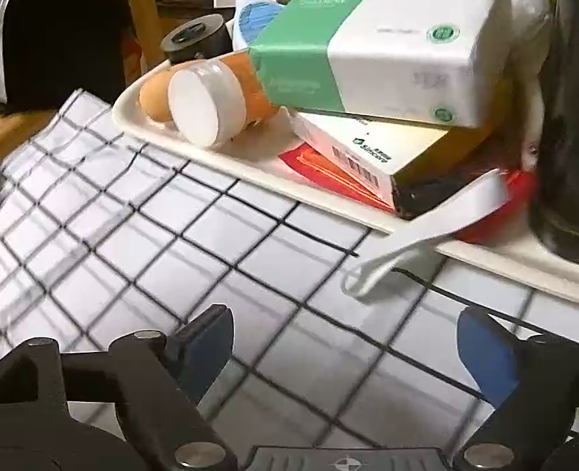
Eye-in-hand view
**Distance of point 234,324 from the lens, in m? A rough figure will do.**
Roughly 0.24 meters from the viewpoint.

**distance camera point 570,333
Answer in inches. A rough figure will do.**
Its depth is about 8 inches.

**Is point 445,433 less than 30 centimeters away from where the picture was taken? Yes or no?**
yes

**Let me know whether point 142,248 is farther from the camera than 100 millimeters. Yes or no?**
yes

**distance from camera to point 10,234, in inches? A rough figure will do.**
I'd estimate 13 inches.

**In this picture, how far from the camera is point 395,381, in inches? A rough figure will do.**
I'd estimate 8 inches.

